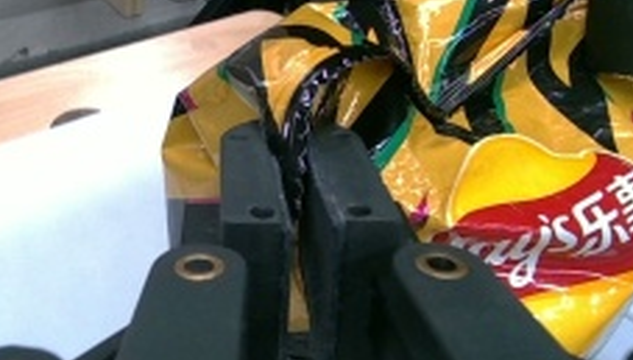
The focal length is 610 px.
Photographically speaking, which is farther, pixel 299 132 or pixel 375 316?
pixel 299 132

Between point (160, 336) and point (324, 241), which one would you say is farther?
point (324, 241)

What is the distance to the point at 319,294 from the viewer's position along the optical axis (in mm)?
91

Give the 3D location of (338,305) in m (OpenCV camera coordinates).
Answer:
(0.003, 0.017, 0.085)

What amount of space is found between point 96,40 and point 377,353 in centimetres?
159.5

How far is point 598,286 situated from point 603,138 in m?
0.038

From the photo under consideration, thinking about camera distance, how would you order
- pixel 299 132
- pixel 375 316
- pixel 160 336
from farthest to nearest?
1. pixel 299 132
2. pixel 375 316
3. pixel 160 336

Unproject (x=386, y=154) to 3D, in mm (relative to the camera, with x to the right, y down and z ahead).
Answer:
(15, -6, 135)

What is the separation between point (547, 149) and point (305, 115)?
0.192 ft

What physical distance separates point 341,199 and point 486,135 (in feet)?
0.225

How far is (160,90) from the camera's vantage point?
1.516ft

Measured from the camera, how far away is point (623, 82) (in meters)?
0.170

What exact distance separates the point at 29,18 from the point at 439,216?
1685mm

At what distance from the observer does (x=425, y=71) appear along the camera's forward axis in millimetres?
149

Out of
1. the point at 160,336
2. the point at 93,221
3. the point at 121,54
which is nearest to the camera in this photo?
the point at 160,336

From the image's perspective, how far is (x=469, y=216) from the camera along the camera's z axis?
0.382ft

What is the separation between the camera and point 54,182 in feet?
1.143

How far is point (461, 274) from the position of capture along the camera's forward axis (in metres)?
0.072

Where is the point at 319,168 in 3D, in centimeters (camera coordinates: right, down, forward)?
(0.0, -0.2, 9.4)

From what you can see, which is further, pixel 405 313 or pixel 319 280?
pixel 319 280

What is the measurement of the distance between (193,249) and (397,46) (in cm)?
9.0

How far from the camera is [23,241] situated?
31.3 cm

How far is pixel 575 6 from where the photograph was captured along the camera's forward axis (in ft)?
0.562
